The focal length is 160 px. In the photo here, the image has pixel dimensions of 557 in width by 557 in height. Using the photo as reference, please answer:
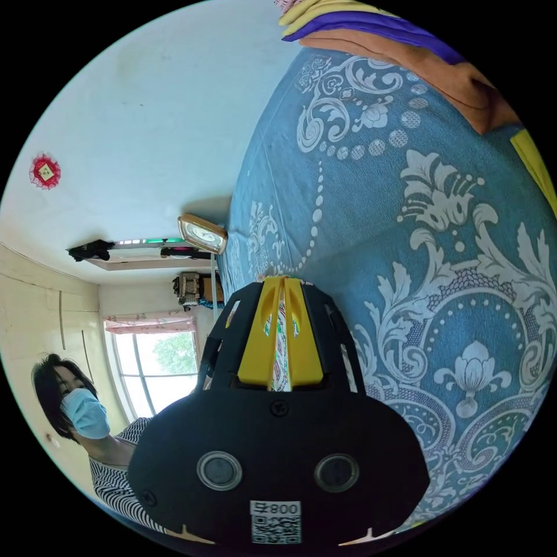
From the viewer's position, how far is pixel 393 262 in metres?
0.134

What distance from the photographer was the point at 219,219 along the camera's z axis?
122.5cm

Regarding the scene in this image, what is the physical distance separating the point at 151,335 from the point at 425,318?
457.4 centimetres

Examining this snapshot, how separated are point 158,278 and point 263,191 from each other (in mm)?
3454

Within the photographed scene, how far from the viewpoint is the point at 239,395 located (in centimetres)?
4.7

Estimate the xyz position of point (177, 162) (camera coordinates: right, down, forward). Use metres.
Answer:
(-0.508, -0.588, 0.570)

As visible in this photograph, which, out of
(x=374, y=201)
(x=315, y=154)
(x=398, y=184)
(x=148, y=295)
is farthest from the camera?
(x=148, y=295)

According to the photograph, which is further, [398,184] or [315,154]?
[315,154]

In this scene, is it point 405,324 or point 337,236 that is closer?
point 405,324

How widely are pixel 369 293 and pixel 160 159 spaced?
0.964 meters

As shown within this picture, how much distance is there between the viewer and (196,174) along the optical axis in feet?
2.272

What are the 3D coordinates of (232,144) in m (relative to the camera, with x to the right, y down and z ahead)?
(-0.212, -0.611, 0.546)

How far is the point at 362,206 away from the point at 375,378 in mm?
199

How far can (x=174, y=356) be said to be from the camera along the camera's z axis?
3.262 m

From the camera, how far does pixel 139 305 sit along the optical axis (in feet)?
9.497

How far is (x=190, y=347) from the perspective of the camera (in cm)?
343.9

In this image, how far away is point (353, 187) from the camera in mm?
169

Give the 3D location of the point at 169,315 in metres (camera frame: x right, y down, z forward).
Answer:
(-2.554, 0.748, 3.161)

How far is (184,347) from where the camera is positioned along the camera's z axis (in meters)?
3.387

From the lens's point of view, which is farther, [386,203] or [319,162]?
[319,162]

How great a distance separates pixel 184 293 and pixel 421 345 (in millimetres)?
3206

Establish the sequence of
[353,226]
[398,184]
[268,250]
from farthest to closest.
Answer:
[268,250] → [353,226] → [398,184]

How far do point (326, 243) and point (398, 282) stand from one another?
0.120 m
